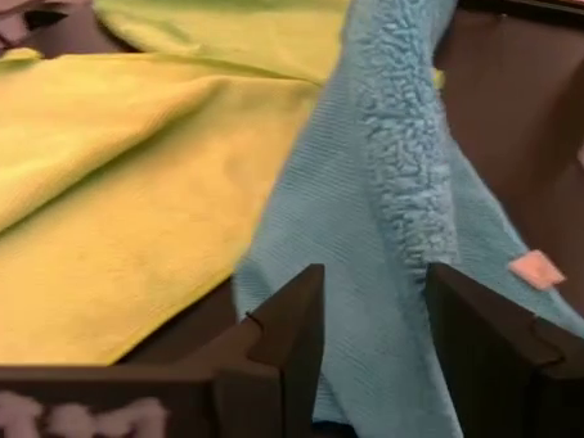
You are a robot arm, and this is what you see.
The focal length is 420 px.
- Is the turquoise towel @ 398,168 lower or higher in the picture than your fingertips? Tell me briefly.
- In the picture, the turquoise towel @ 398,168 appears higher than the fingertips.
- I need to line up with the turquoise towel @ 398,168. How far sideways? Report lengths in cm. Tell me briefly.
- Around 0.9 cm to the right.
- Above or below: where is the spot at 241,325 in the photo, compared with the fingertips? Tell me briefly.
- The spot at 241,325 appears below the fingertips in the photo.
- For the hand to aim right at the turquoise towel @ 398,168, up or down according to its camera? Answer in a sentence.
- Go up.
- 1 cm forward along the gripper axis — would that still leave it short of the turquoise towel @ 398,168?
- Yes
